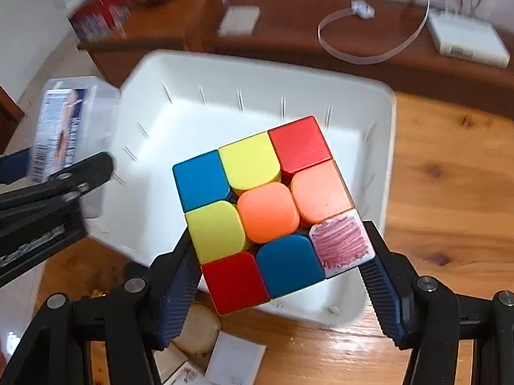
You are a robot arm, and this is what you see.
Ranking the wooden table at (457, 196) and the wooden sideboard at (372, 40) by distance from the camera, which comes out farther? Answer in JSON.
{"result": "wooden sideboard"}
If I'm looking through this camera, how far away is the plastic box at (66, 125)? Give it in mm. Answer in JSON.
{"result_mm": 138}
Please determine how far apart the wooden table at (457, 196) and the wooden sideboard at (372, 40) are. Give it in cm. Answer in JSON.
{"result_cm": 73}
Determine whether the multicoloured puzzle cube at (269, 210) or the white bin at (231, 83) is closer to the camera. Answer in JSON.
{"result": "multicoloured puzzle cube"}
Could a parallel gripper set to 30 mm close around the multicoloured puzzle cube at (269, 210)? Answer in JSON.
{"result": false}
